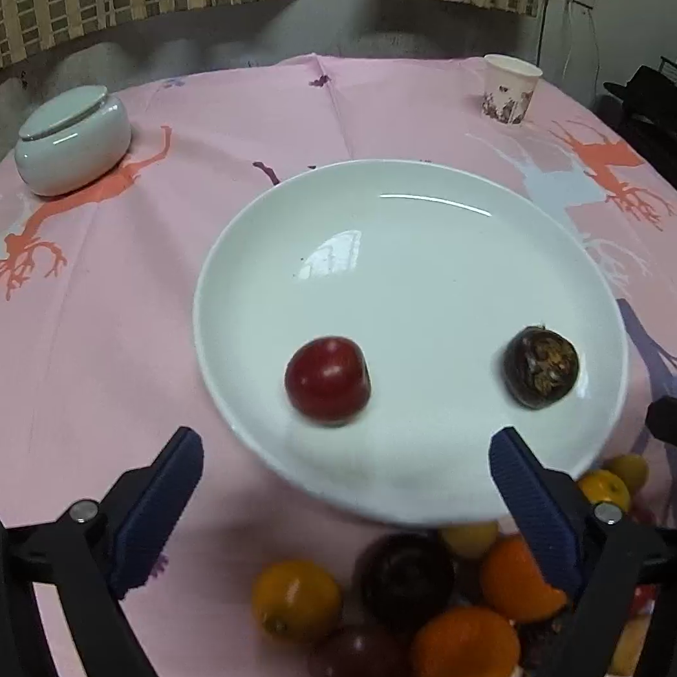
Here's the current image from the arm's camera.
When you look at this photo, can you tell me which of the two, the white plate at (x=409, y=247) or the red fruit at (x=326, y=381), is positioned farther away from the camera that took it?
Comparing the red fruit at (x=326, y=381) and the white plate at (x=409, y=247), the more distant object is the white plate.
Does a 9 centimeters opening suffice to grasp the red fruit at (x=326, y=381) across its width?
Yes.
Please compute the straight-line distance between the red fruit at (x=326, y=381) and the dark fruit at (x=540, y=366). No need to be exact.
The vector from the red fruit at (x=326, y=381) to the dark fruit at (x=540, y=366) has a length of 11 centimeters.
